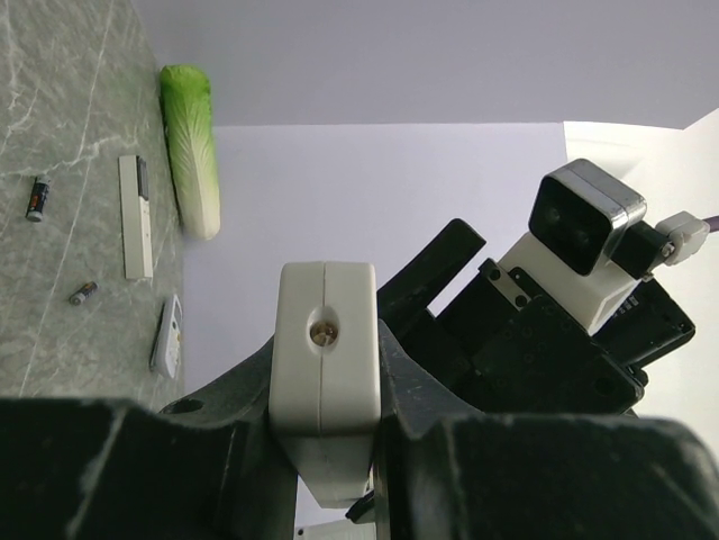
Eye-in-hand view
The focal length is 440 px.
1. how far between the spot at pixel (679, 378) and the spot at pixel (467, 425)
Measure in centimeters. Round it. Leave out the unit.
130
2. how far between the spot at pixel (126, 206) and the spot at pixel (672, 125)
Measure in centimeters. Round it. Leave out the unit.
127
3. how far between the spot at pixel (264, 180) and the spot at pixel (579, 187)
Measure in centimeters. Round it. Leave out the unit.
81
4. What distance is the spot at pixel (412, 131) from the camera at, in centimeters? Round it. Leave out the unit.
100
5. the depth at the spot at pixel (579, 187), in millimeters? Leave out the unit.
196
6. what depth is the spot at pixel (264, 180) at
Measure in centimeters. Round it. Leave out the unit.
93
